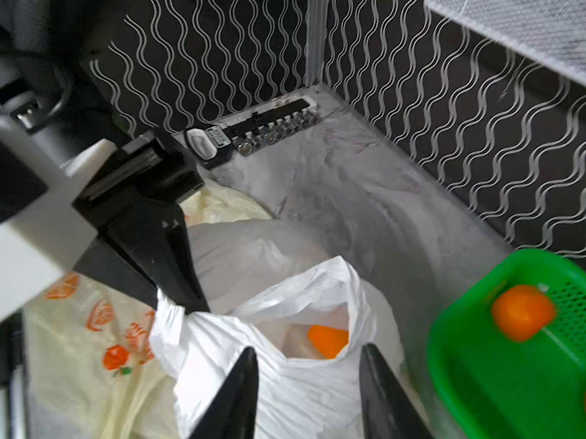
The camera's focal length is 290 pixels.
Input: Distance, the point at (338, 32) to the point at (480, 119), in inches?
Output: 16.1 in
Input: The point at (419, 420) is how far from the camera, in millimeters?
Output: 66 mm
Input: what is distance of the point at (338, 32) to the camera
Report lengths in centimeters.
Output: 68.9 cm
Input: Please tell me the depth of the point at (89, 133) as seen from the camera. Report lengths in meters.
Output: 0.168 m
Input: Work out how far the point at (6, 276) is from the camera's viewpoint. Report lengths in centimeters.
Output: 8.5 cm
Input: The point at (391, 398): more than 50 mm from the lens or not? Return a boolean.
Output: true
